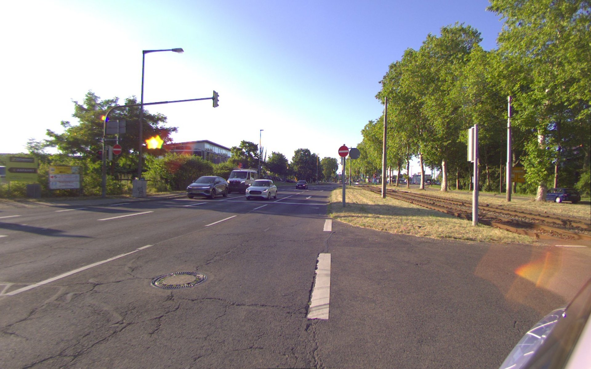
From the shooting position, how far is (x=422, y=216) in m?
11.9

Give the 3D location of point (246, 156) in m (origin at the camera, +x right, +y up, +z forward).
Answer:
(-8.29, 4.35, 55.99)

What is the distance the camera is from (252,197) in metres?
23.5

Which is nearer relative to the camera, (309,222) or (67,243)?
(67,243)

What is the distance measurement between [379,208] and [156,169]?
24185 mm

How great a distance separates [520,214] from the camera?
51.1ft

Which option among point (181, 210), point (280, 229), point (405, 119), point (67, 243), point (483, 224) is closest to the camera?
point (67, 243)

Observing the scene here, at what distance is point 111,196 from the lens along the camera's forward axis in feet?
61.8

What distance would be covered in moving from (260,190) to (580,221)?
1687 cm

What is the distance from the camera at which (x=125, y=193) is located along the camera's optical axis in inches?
887

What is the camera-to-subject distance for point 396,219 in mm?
10701

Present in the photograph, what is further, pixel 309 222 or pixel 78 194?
pixel 78 194

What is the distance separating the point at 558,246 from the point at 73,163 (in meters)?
22.3

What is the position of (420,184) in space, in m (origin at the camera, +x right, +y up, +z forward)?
(25.87, -0.72, 61.26)

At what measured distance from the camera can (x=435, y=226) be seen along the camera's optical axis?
360 inches

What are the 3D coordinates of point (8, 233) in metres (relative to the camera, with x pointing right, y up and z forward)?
(-7.02, -1.25, 7.58)

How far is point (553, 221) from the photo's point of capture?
42.0 ft

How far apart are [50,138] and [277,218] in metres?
19.1

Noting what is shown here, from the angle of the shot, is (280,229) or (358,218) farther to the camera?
(358,218)

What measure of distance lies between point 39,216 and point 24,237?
453 centimetres

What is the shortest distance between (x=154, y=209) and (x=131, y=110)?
37.7 ft

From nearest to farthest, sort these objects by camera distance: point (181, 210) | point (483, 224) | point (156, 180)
point (483, 224)
point (181, 210)
point (156, 180)

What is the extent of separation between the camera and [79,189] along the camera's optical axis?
1823 cm
